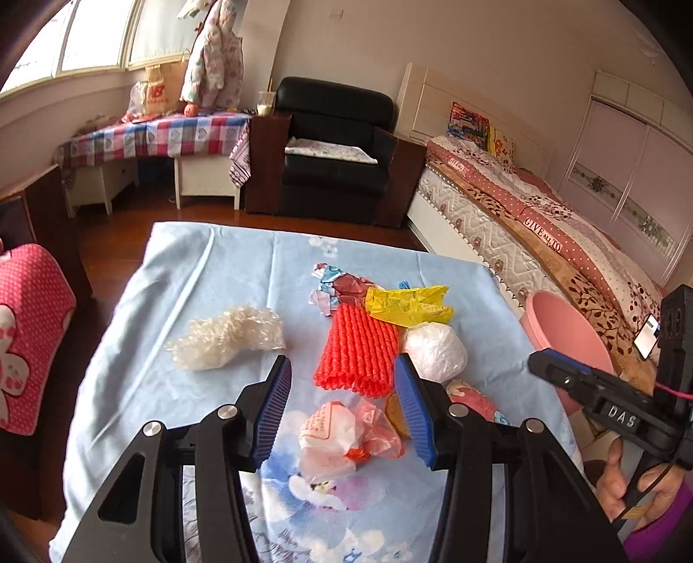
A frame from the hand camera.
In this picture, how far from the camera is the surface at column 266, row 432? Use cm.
7.8 cm
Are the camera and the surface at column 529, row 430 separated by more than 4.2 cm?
yes
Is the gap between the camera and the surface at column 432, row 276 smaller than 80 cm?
yes
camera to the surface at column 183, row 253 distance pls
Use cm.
28.6 cm
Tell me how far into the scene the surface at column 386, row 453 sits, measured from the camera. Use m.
0.162 m
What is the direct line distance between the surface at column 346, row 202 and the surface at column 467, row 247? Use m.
0.676 m
